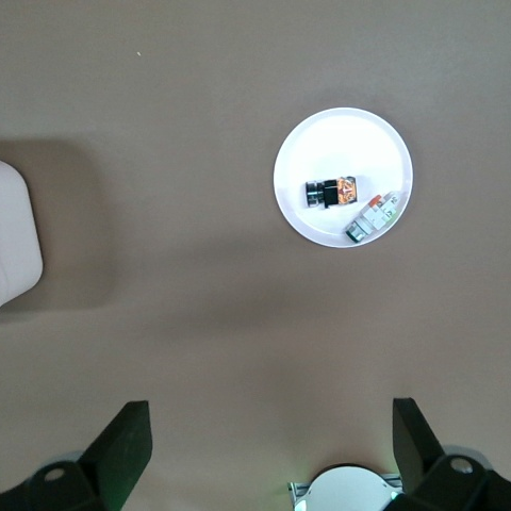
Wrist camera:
How far do the arm's fingertips sit from the white plate at column 336, row 143? In centimetres, please. Answer in JSON. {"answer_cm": 44.7}
